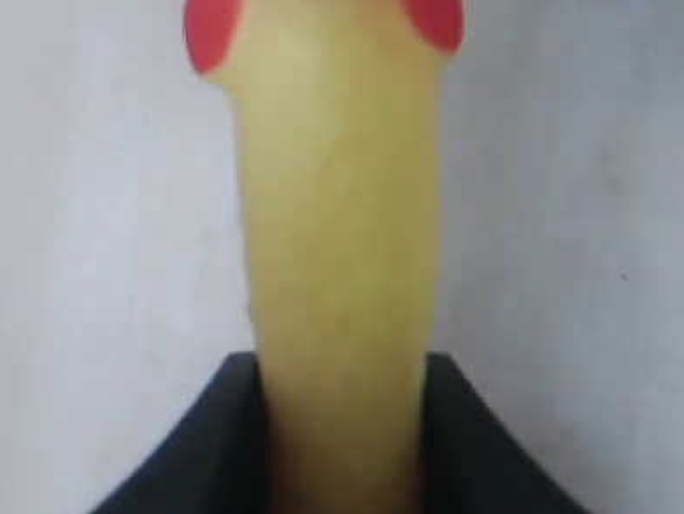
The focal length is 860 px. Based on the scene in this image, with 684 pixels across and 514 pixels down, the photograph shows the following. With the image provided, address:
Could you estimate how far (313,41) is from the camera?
96 millimetres

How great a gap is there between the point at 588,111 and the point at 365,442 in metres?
0.10

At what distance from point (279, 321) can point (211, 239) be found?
0.332 feet

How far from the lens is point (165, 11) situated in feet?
0.67

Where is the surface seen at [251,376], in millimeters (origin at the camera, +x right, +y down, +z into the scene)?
(-11, 15, 108)

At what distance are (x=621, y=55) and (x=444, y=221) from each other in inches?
1.94

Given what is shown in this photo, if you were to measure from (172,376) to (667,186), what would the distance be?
0.12 metres

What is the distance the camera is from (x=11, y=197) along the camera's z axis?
21.8 cm

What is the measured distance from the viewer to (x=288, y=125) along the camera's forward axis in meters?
0.10

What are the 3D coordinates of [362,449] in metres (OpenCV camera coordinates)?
(0.002, 0.022, 0.103)

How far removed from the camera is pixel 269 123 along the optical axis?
9.9 centimetres

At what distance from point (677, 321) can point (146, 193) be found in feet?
0.40

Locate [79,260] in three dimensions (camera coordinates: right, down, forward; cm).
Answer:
(-6.4, 0.1, 21.2)

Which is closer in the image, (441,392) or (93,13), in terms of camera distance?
(441,392)

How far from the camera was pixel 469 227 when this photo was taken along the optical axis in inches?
7.20

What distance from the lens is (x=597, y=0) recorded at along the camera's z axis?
0.17 m

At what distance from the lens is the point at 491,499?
8.3cm

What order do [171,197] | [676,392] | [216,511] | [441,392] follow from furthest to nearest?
1. [171,197]
2. [676,392]
3. [441,392]
4. [216,511]

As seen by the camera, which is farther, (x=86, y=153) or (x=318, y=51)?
(x=86, y=153)

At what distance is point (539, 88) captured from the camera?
6.99 inches

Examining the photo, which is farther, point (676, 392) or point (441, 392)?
point (676, 392)

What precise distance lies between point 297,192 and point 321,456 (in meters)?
0.03

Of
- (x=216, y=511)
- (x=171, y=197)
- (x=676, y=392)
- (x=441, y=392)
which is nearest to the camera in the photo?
(x=216, y=511)
